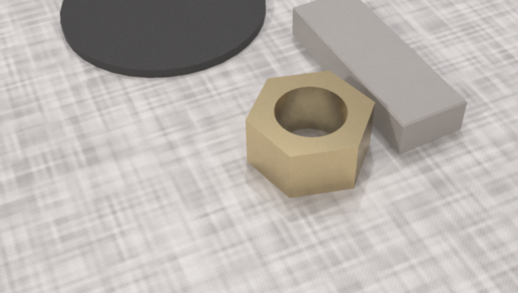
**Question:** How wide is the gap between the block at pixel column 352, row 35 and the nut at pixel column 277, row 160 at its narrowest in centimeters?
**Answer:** about 0.6 cm

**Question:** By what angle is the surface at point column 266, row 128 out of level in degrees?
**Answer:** about 0 degrees

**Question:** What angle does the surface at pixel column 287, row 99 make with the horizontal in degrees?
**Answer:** about 90 degrees

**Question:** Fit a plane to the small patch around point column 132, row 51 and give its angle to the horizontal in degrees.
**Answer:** about 0 degrees

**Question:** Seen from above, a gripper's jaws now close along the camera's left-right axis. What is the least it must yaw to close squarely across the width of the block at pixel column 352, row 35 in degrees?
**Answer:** about 26 degrees

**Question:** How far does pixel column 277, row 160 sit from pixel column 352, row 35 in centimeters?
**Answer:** about 7.1 cm

